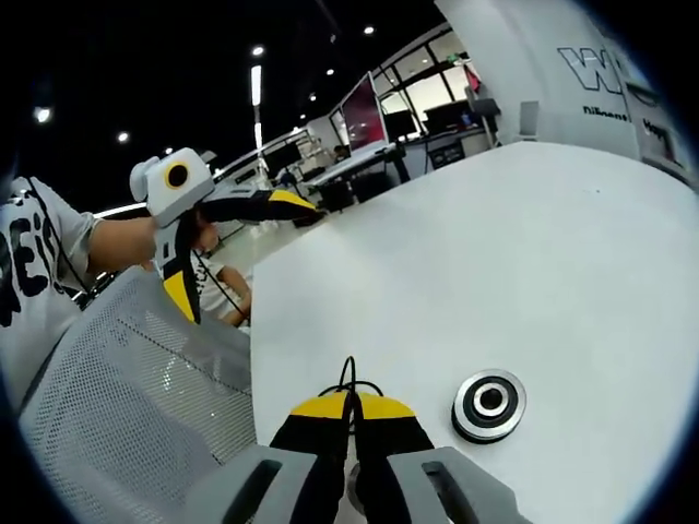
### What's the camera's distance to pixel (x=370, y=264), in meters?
0.300 meters

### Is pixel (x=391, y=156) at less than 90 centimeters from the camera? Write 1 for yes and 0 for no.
1

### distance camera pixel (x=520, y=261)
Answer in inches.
7.3 inches

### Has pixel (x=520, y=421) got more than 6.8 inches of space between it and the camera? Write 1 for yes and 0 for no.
0

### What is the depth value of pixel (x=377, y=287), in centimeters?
25.2 centimeters

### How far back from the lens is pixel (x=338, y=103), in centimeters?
368.2 centimeters

